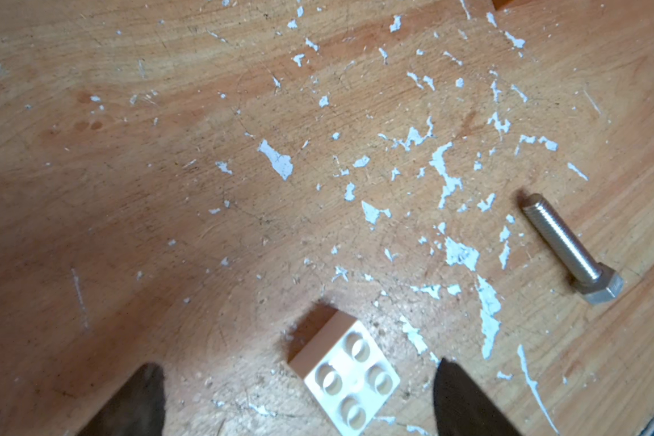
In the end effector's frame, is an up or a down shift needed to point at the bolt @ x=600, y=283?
down

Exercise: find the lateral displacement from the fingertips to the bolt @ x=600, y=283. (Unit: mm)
right 171

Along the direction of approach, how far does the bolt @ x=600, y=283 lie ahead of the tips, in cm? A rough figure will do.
10

